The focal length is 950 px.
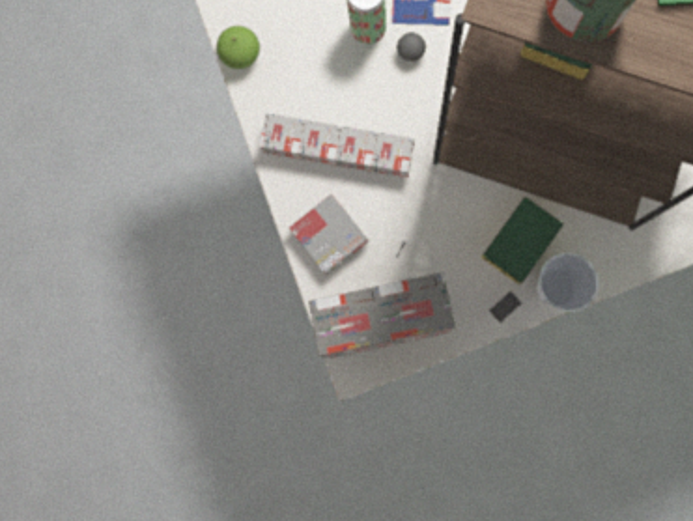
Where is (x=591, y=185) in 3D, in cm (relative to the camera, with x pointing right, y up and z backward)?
(34.0, 10.4, -130.2)

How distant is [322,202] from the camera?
129.9 cm

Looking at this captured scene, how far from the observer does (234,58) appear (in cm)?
130.8

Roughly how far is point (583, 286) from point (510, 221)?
129mm

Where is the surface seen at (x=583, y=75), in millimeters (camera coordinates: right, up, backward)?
(238, 185, -931)

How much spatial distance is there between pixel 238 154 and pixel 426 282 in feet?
3.564

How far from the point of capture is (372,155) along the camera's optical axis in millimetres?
1291

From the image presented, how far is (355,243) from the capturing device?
4.233 feet

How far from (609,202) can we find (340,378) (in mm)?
441

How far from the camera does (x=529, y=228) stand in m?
1.277

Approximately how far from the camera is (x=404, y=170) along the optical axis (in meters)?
1.286

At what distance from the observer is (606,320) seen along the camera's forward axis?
2003 mm

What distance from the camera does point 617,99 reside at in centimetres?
94.1

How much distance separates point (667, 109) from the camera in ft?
3.074

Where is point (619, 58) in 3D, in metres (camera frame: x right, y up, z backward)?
(0.223, 0.165, -0.758)
